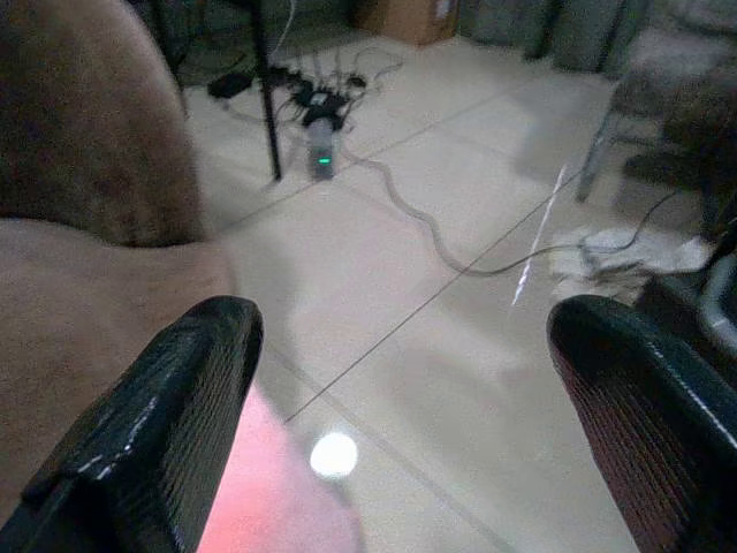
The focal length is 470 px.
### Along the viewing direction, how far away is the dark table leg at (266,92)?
127.6 centimetres

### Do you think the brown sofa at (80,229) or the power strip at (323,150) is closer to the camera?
the brown sofa

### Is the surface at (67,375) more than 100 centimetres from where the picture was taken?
no

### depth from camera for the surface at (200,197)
62.0 centimetres

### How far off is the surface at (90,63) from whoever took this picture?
50.8 centimetres

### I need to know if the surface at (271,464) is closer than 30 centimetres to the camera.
no

